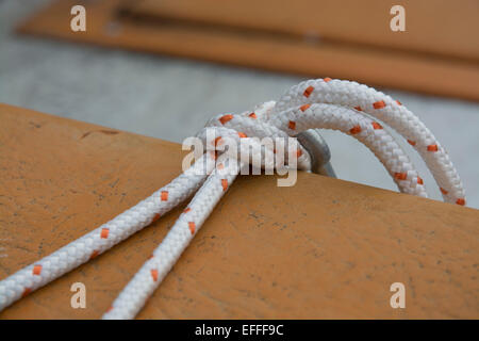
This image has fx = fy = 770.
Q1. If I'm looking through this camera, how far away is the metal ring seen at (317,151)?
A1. 31.7 cm.

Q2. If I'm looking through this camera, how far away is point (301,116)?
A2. 30.3 cm.

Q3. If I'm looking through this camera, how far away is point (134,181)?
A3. 30.0 cm.

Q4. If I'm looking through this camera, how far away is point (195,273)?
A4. 26.4 cm.

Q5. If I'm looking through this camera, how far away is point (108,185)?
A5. 29.7 cm.

